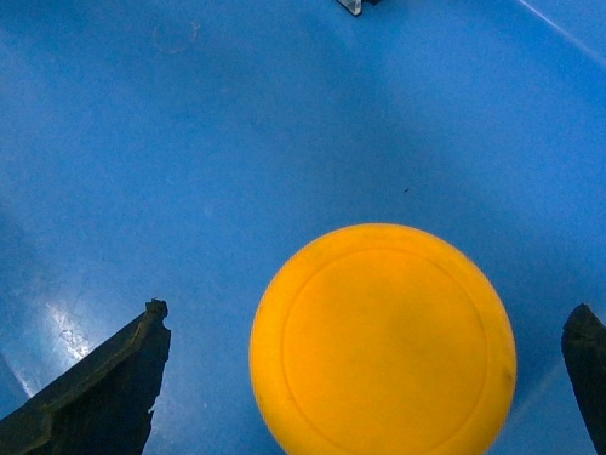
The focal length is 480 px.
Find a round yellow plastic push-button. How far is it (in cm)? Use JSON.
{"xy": [383, 364], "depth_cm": 6.7}
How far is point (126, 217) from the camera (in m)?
0.156
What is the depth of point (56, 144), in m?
0.166
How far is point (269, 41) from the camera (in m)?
0.179
